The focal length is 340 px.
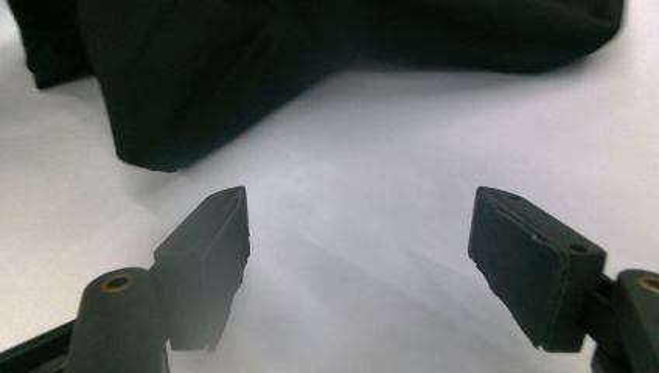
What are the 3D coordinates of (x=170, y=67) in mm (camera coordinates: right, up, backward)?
(-66, 49, -139)

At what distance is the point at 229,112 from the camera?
16.1 cm

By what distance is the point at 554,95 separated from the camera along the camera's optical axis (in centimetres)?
17.3

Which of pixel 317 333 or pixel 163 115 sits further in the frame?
pixel 163 115

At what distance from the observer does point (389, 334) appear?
112 millimetres

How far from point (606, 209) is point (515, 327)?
0.218 feet

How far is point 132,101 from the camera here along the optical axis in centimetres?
13.9

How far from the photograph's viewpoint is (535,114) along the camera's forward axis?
0.166m

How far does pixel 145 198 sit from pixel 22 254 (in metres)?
0.050

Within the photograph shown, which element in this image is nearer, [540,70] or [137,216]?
[137,216]

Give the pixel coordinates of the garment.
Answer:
(148, 146)

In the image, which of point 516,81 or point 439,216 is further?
point 516,81

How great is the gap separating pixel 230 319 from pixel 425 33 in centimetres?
16.3

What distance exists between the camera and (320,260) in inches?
5.07

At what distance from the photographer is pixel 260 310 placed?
0.119 metres

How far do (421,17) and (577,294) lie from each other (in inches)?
5.85

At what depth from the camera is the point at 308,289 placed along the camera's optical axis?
0.402 feet

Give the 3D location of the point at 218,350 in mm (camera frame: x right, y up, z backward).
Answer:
(-37, -55, -112)
